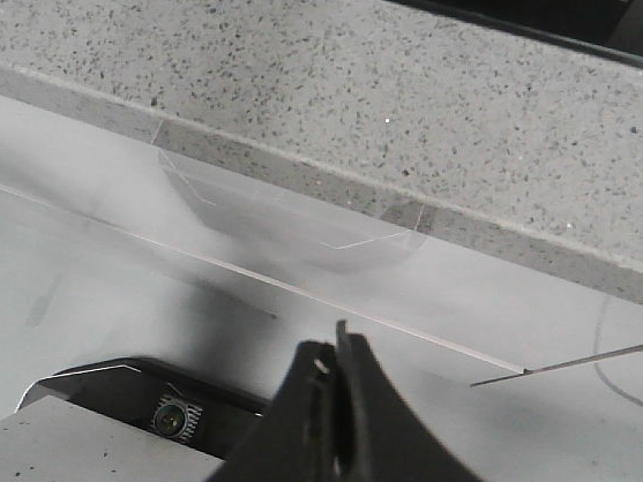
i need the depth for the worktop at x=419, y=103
23.8 centimetres
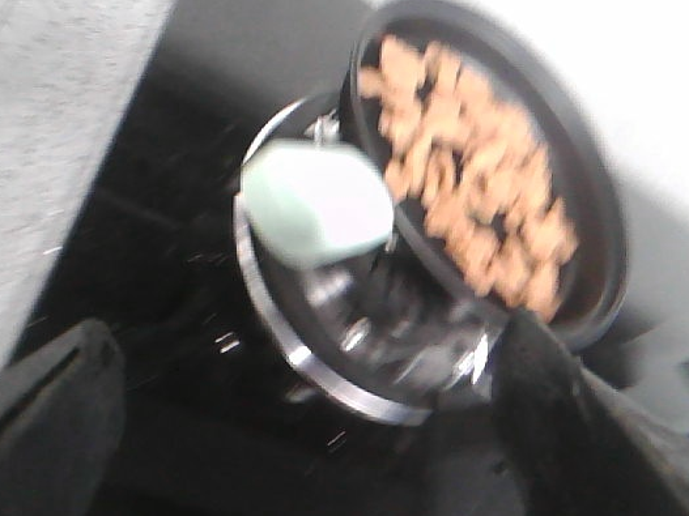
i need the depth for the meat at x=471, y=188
28.9 centimetres
